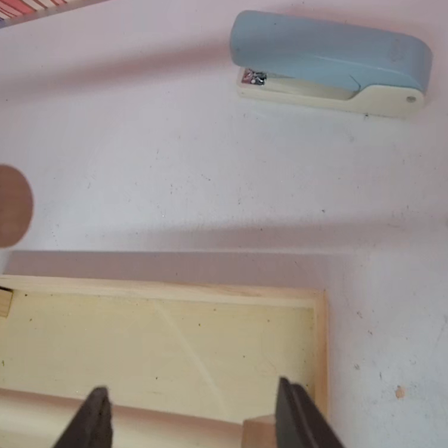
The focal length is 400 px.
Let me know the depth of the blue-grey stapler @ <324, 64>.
approximately 29.6 centimetres
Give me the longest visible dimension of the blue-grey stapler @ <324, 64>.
approximately 14.4 centimetres
